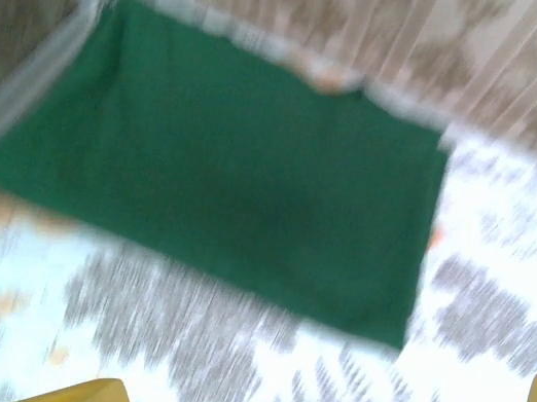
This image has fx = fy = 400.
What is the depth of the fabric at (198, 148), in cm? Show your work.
Real size ≈ 30.1 cm
Endpoints: (53, 87), (425, 243)
Size in pixels = √((425 - 53)² + (243 - 87)²) = 403 px
Depth = focal length × real size / size in pixels = 400 × 30.1 / 403 = 29.9 cm
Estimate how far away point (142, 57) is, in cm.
31.9
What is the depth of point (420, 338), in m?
0.307
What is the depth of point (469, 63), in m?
0.400
